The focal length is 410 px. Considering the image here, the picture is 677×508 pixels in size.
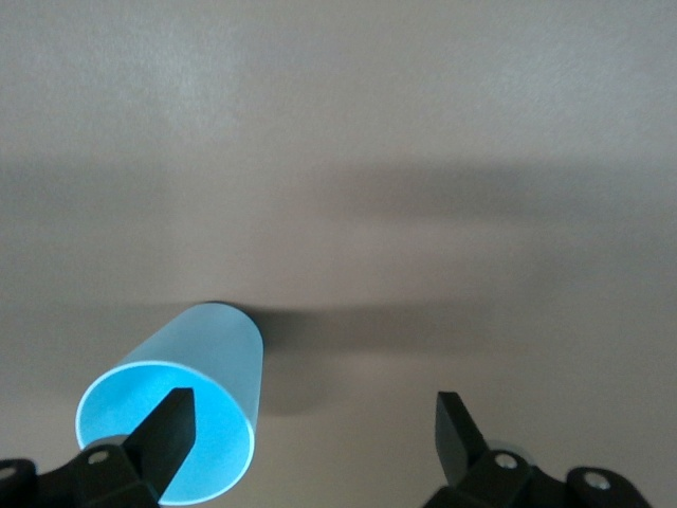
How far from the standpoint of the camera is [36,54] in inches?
8.00

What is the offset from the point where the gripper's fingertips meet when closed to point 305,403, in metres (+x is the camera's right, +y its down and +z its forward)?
(-0.014, 0.034, 0.108)

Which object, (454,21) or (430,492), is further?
(430,492)

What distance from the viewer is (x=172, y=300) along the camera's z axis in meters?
0.246

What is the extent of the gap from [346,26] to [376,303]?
152 mm

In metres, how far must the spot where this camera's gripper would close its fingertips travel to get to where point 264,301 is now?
0.099

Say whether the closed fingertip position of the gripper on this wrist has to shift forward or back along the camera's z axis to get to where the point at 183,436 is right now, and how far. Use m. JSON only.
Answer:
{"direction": "back", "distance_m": 0.024}

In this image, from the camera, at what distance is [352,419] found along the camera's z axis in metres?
0.278

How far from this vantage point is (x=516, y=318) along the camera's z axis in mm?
259

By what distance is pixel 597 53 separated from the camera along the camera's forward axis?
0.213 metres

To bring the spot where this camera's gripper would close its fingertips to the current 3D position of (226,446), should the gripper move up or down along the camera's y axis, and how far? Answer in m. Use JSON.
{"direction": "down", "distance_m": 0.033}

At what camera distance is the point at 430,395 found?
0.274 m

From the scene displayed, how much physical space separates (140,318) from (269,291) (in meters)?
0.081

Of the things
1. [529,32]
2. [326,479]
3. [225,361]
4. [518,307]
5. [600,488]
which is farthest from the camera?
[326,479]

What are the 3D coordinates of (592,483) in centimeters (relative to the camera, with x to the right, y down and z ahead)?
(5.8, 5.2, 9.4)

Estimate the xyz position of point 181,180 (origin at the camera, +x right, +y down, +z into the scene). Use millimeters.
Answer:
(-88, -43, 225)

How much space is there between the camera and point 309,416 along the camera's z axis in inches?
10.85

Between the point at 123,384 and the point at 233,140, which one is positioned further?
the point at 233,140

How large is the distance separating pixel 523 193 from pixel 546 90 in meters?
0.055

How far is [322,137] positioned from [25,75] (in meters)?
0.152

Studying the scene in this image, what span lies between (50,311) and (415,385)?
23.2cm

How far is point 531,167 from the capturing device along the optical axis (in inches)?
9.06

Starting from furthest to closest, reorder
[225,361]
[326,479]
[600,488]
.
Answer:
1. [326,479]
2. [225,361]
3. [600,488]

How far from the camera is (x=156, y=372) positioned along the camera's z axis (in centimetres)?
22.8

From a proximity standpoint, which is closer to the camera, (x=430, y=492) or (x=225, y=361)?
(x=225, y=361)

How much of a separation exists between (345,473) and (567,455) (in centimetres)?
16.2

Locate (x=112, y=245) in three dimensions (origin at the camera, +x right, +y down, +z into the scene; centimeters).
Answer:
(-13.2, -0.8, 23.4)
